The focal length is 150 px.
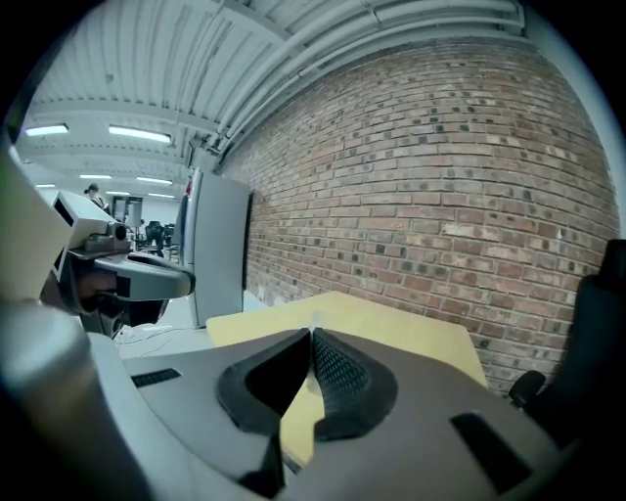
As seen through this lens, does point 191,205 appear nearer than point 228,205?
Yes

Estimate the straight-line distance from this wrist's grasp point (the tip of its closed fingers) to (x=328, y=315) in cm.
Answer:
40.6

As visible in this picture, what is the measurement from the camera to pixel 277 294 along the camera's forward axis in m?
1.18

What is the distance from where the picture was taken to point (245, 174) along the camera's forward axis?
1.67 metres

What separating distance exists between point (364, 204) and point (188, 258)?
56.33 inches

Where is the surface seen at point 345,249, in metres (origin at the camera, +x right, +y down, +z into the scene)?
(0.173, -0.035, 0.766)

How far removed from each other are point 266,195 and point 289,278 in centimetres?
81.2

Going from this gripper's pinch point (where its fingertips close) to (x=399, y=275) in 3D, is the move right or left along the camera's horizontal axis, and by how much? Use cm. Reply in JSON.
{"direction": "right", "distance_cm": 38.4}

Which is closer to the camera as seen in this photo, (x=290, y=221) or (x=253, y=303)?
(x=290, y=221)

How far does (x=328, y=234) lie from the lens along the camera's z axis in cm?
84.1

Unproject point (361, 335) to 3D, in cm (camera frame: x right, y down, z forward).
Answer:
(13.4, 21.9, 36.8)

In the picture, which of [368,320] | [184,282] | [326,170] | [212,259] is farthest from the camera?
[212,259]

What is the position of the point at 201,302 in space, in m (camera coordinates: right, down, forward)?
(-1.063, 0.452, 1.190)

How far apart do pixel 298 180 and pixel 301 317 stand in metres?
0.93

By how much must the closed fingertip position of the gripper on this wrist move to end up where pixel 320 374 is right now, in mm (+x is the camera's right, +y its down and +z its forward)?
(12, 29, -21)

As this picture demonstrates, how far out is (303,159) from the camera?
976 millimetres

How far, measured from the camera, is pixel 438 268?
1.578 feet

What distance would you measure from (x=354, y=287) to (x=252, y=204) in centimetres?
135.2

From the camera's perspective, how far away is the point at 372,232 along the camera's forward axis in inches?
26.43

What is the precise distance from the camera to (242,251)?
1.48 meters

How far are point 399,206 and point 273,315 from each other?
664 mm

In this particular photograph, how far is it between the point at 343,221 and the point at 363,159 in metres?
0.35

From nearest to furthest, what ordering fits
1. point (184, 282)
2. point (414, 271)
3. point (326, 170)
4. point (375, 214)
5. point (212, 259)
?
point (184, 282) → point (414, 271) → point (375, 214) → point (326, 170) → point (212, 259)

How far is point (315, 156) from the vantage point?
90.1 cm

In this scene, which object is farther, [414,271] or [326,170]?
[326,170]

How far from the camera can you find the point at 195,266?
1117mm

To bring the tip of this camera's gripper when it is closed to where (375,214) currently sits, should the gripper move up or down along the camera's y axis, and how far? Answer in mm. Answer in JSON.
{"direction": "up", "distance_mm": 248}
